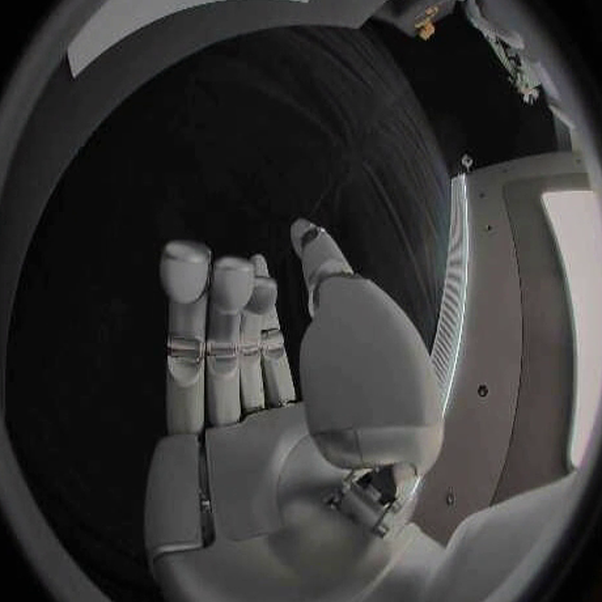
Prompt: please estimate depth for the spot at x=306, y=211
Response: 27.6 in

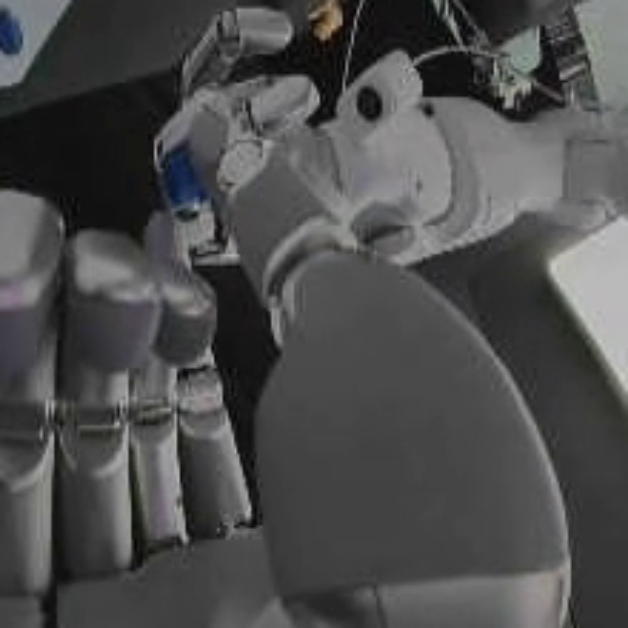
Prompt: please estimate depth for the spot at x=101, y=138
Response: 36.3 in

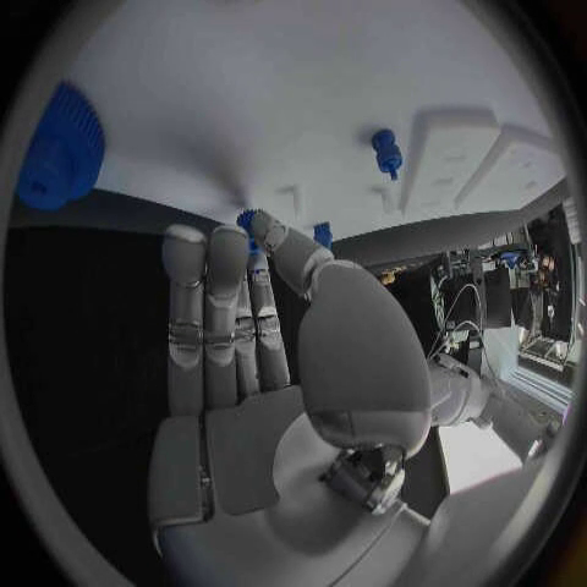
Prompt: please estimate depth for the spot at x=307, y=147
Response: 3.0 in

